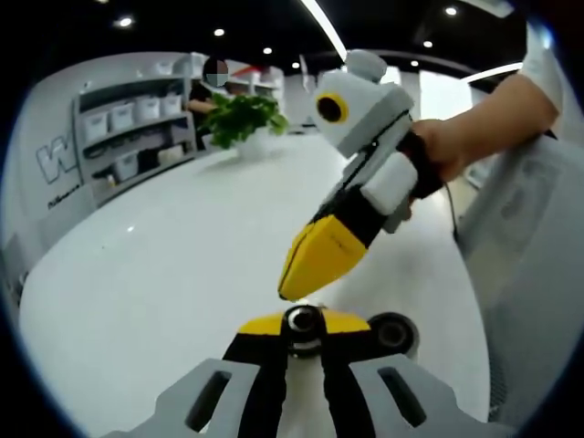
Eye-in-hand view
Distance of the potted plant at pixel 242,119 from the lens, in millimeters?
Around 619 mm.
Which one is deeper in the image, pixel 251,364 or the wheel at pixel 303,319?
My answer is the wheel at pixel 303,319.
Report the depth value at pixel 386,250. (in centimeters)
I'd estimate 20.5 cm.
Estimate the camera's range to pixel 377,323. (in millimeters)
112 mm or so.
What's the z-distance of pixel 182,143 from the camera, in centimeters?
About 229.2 cm.
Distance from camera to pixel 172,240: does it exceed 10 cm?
Yep
